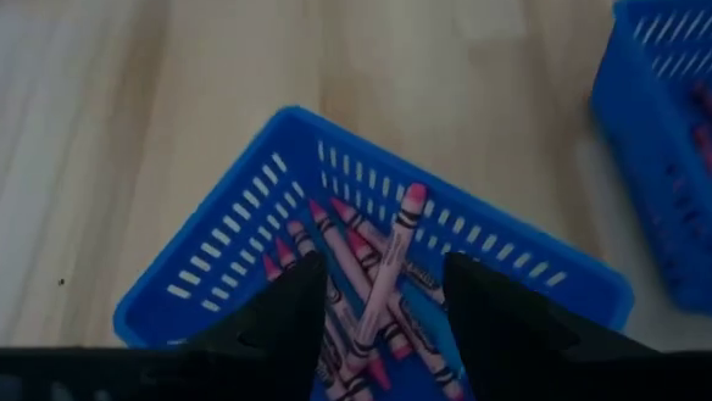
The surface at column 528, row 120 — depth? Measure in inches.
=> Around 8.9 in.
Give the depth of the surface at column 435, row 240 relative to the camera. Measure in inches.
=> I'd say 7.2 in.
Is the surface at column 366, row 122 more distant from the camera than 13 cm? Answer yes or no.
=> Yes.
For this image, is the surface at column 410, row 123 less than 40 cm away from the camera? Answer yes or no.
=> Yes.
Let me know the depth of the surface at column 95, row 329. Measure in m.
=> Approximately 0.200 m.
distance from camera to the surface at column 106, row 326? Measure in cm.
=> Approximately 20.0 cm.
